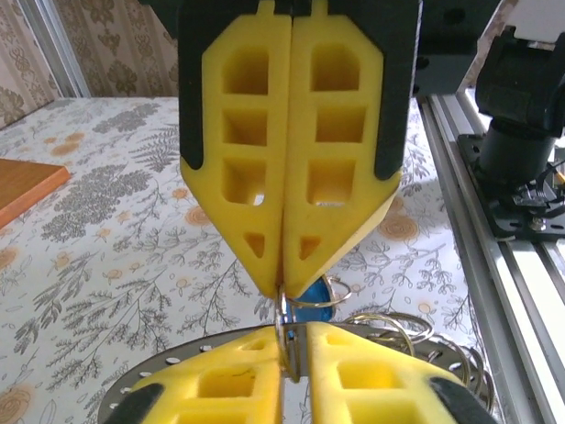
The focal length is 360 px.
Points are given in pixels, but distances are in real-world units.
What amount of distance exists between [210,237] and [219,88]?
289 millimetres

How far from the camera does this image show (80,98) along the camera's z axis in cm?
72.6

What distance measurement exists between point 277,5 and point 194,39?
2.0 centimetres

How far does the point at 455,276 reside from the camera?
0.971 ft

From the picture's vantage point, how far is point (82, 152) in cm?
53.1

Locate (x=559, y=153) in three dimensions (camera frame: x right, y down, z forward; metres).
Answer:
(0.322, -0.067, 0.403)

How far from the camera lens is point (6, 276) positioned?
33.6 cm

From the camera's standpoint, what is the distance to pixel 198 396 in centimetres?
6.8

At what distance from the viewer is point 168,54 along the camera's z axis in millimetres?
699

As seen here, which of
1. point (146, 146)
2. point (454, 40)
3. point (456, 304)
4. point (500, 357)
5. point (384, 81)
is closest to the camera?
point (384, 81)

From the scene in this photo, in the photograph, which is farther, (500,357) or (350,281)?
(350,281)

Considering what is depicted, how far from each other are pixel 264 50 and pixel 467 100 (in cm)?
60.5

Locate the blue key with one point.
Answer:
[315, 293]

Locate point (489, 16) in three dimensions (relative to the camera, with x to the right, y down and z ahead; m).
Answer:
(0.060, -0.057, 0.101)

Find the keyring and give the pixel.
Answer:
(292, 342)

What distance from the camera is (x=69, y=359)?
10.36 inches

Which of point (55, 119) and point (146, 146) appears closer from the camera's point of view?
point (146, 146)

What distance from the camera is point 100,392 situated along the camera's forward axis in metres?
0.242

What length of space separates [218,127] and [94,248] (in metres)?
0.331
